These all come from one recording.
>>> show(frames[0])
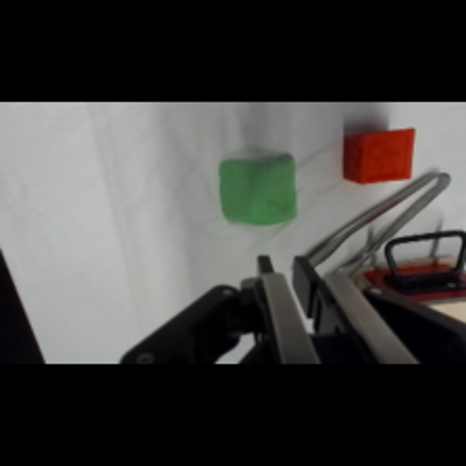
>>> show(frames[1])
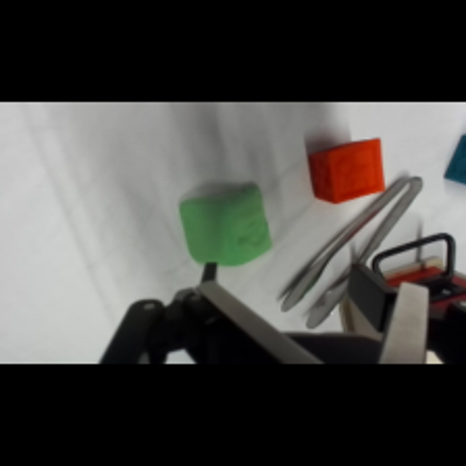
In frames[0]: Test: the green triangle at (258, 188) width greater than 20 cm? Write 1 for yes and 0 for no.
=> 0
